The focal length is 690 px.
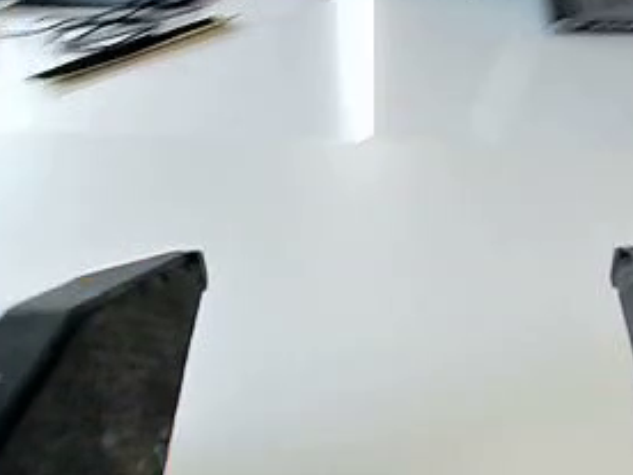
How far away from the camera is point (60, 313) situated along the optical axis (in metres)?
0.076

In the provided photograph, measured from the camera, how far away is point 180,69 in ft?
1.899

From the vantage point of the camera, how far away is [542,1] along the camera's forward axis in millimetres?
651

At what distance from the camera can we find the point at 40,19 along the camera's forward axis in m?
0.723

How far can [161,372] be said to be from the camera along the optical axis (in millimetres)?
93

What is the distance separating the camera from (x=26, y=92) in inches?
22.64

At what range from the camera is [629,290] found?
0.303ft

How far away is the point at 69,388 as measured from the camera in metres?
0.072

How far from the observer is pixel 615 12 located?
22.62 inches
